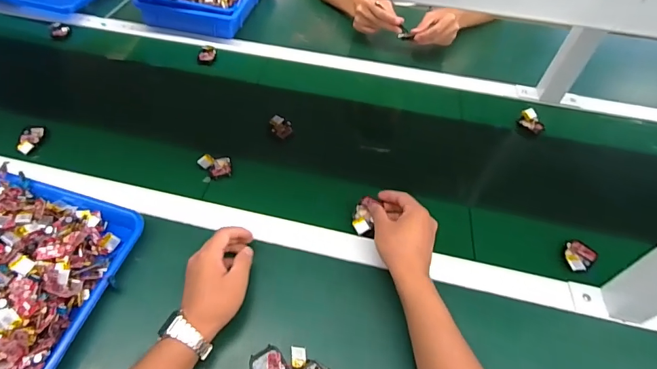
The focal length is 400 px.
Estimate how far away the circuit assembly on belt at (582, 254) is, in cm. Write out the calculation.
Endpoints: (563, 255), (598, 255)
Actual size ≈ 5.0 cm
Apparent size = 598 − 563 = 35 px
Depth = focal length × actual size ÷ apparent size = 400 × 5.0 ÷ 35 = 57.1 cm
